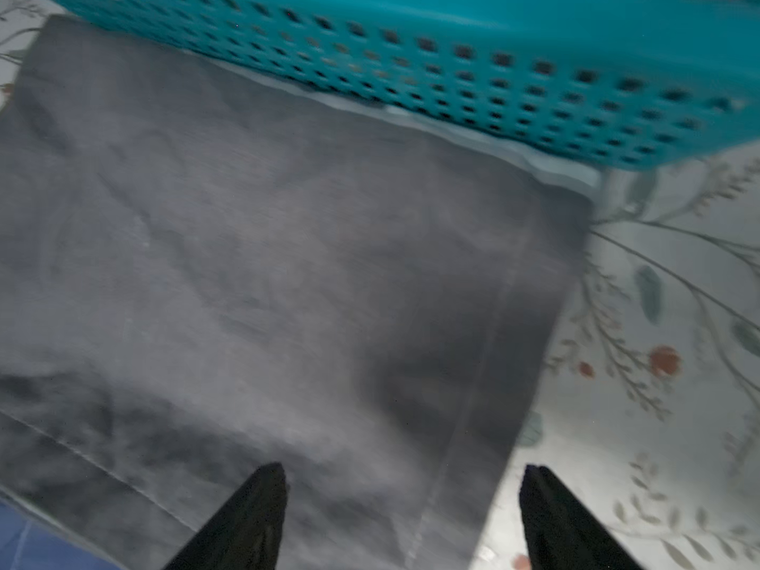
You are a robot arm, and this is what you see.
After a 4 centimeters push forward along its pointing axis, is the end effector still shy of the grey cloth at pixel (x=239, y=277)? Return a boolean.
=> true
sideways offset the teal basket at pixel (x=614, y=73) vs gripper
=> 0.048 meters to the right
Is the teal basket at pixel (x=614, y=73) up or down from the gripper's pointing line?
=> up
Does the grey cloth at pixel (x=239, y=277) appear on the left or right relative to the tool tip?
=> left
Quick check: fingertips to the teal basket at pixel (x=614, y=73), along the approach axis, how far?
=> 0.034 meters
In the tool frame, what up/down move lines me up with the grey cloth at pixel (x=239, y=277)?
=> 0.026 meters up
